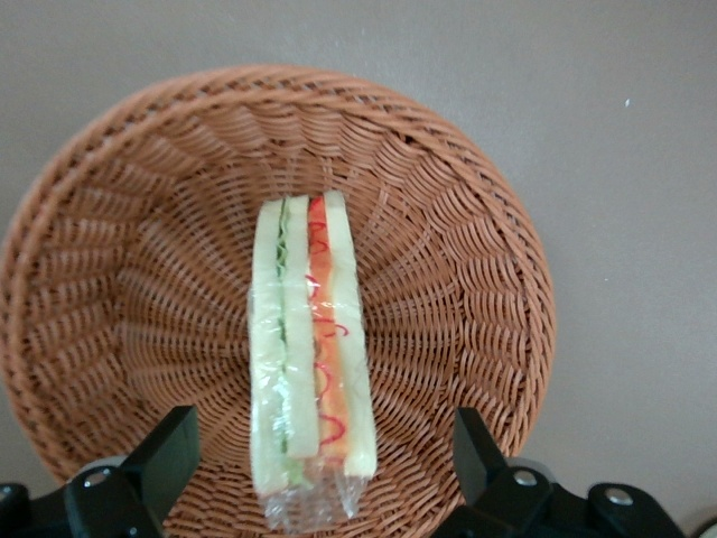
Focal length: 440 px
Give the depth of the sandwich located at (x=308, y=359) relative to the camera. Reply in plain English.

The camera is separated from the sandwich located at (x=308, y=359) by 0.183 m.

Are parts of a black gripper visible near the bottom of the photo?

Yes, two black gripper fingers can be seen there.

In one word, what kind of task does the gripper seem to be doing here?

Grasping

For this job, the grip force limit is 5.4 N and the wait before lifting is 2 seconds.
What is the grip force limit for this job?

5.4 N

Along the viewing direction, how far away is the basket located at (x=136, y=224)? Reply in plain English.

The camera depth at the basket located at (x=136, y=224) is 0.254 m.

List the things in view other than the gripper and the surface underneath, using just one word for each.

Sandwich, basket

